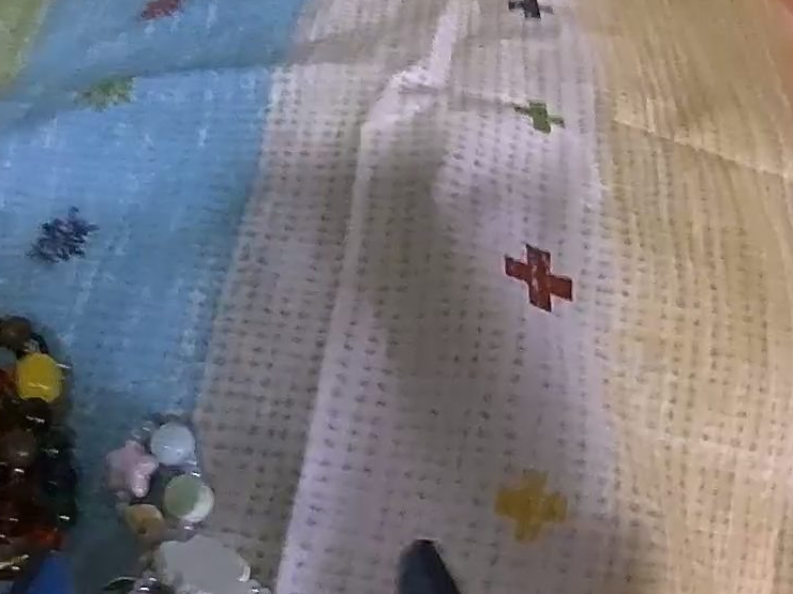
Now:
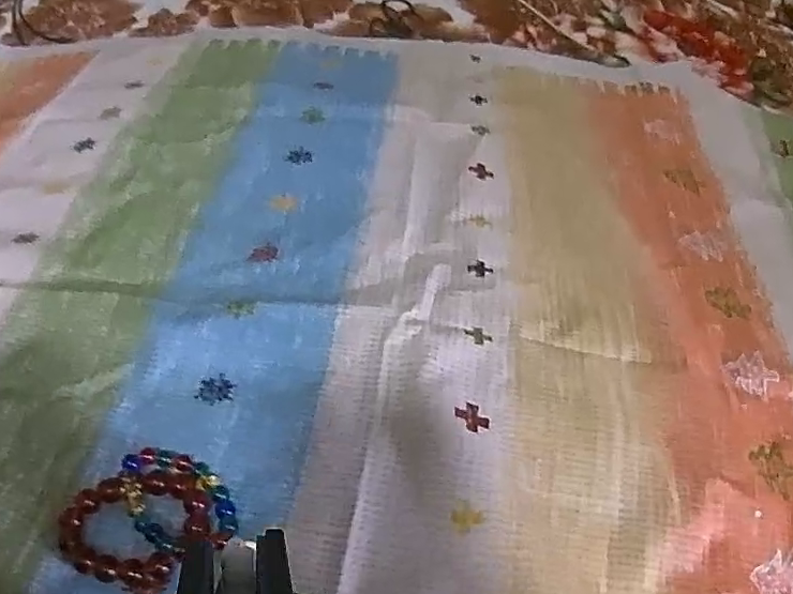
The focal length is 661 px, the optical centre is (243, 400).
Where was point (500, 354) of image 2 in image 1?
[584, 151]
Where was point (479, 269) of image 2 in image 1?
[529, 7]
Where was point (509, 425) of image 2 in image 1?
[611, 296]
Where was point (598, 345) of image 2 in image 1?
[745, 149]
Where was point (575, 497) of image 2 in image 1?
[730, 448]
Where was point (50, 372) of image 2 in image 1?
out of view
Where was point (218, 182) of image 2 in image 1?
out of view
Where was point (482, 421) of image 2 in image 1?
[560, 285]
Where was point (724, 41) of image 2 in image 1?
out of view
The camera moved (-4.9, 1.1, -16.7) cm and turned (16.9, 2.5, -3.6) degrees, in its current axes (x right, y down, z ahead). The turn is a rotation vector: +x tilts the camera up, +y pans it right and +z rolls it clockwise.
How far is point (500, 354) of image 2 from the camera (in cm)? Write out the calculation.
In image 1: (584, 151)
Lens distortion: too large to triangulate
Depth by eye ≈ 35.0 cm
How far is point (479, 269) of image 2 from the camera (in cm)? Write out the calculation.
In image 1: (529, 7)
Lens distortion: too large to triangulate
Depth by eye ≈ 39.2 cm
